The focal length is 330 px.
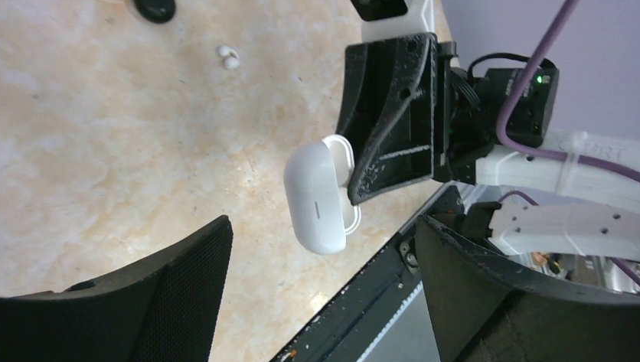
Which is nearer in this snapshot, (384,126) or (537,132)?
(384,126)

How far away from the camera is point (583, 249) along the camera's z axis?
378mm

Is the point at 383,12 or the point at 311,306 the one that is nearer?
the point at 383,12

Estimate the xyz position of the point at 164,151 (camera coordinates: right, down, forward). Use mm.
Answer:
(-169, -32, 363)

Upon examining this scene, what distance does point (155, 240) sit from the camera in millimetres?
360

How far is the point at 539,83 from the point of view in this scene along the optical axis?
0.26m

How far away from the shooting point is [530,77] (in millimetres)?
242

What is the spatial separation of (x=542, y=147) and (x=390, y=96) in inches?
7.05

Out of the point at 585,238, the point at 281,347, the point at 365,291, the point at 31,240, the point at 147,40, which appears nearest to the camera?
the point at 31,240

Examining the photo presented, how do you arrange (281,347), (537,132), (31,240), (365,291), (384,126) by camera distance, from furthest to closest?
(365,291), (281,347), (31,240), (537,132), (384,126)

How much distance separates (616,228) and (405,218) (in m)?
0.30

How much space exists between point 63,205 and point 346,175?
0.28 m

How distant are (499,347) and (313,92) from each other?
16.96 inches

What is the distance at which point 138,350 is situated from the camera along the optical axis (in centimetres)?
7.4

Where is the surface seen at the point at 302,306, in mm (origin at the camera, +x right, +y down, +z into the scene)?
(-26, 179, 472)

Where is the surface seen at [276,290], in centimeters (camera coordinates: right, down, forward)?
(-5.9, 14.8, 44.8)

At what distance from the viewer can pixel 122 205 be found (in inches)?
13.44

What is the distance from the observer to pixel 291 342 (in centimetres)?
46.5

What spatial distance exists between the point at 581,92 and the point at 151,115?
70.6 cm

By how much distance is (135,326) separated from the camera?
72 mm

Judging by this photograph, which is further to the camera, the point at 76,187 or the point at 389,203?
the point at 389,203

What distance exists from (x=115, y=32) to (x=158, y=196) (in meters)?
0.17

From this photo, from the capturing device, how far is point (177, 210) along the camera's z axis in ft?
1.22
